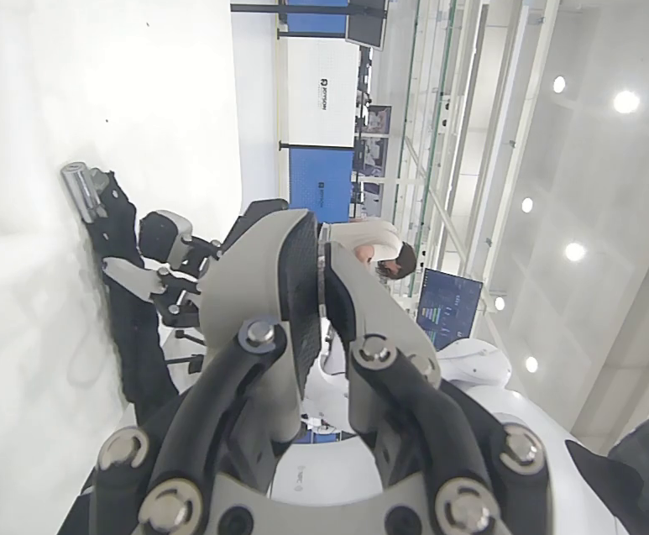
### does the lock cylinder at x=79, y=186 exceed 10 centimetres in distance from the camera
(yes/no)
yes

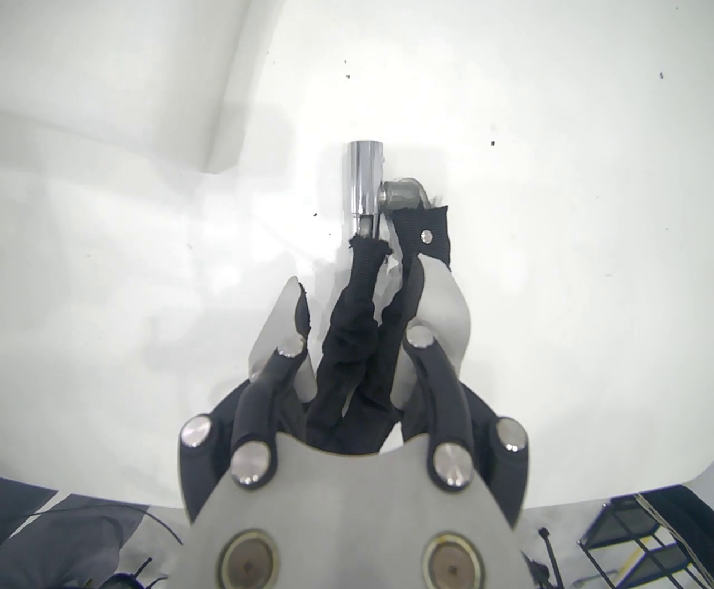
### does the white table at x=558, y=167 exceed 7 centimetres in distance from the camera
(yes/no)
yes

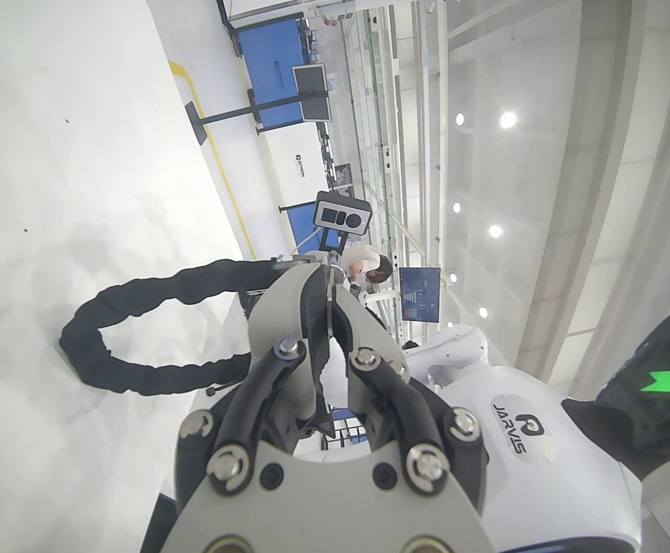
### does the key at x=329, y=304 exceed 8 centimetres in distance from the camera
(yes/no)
yes

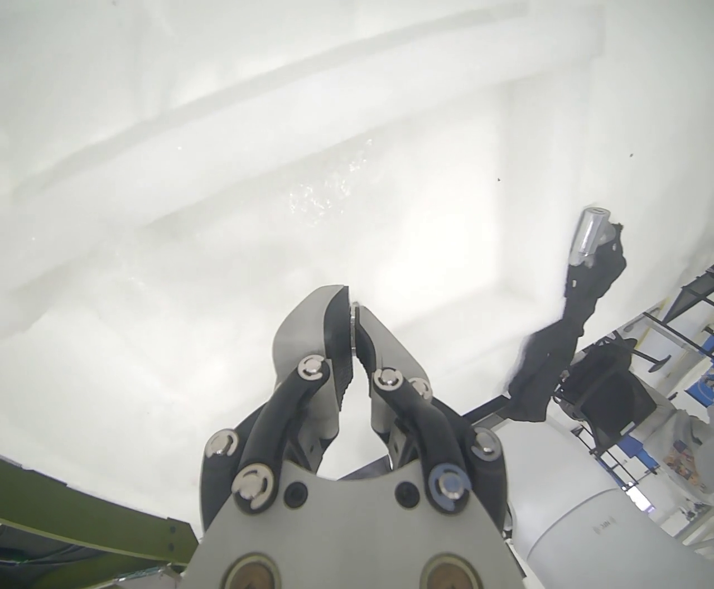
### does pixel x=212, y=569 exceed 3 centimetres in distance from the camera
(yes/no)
yes

